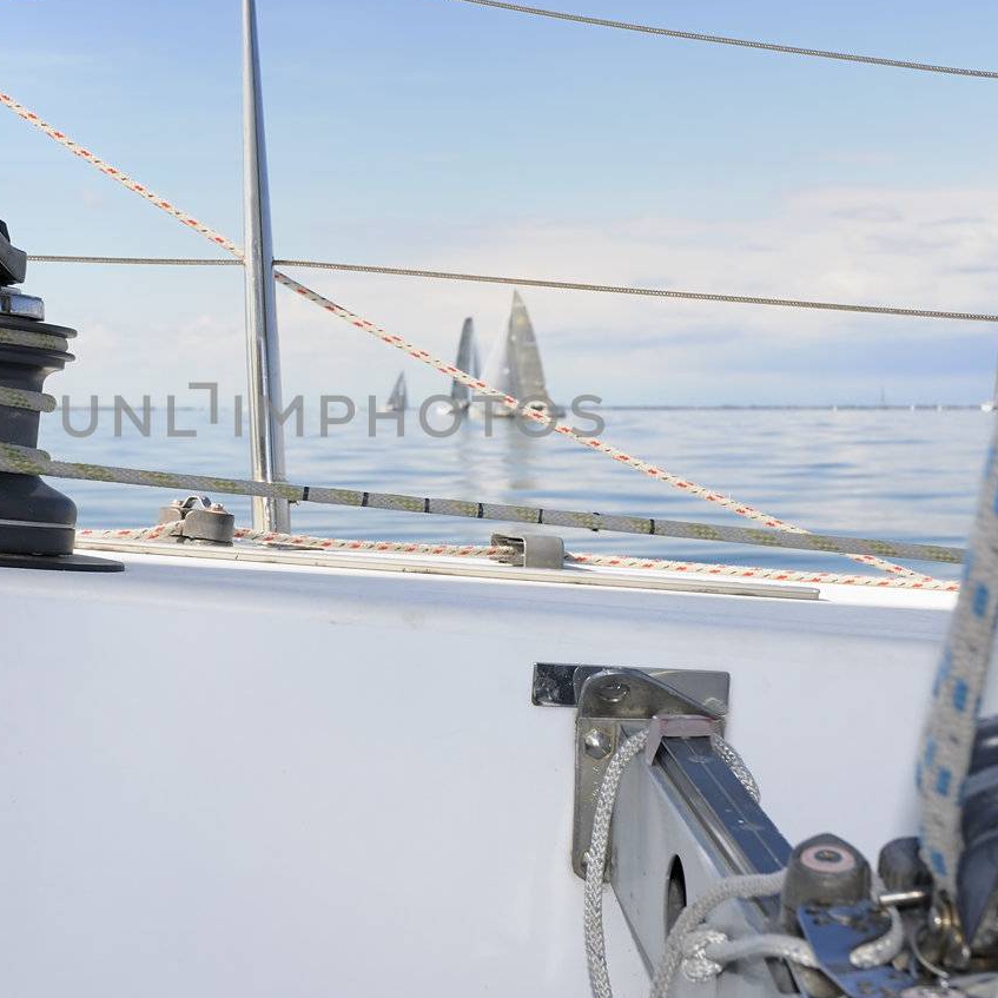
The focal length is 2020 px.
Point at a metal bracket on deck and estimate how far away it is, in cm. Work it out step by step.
Pixel: (614, 715)
Endpoints: (576, 755), (724, 671)
Size in pixels = sqrt((724 - 576)^2 + (755 - 671)^2) = 170 px
True size ≈ 9.0 cm
Distance = focal length * true size / size in pixels = 2020 * 9.0 / 170 = 106.9 cm
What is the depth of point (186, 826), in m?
1.099
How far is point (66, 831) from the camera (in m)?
1.107
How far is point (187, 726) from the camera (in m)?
1.101
